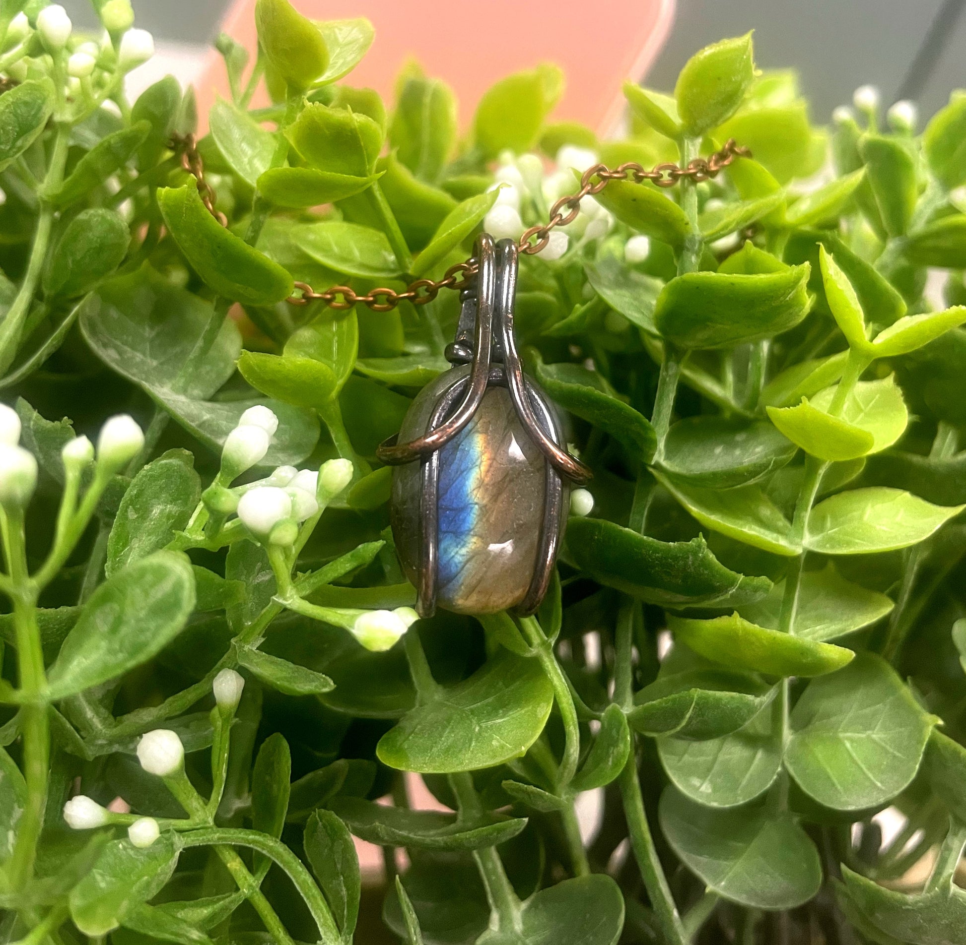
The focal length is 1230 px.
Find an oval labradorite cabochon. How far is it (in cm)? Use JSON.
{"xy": [475, 505], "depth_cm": 13.5}
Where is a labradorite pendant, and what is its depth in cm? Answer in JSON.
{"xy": [480, 465], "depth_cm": 13.6}
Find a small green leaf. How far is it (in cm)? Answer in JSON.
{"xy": [658, 567], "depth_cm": 13.6}
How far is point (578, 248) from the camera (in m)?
0.17
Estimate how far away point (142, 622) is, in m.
0.11
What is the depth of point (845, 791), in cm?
14.5
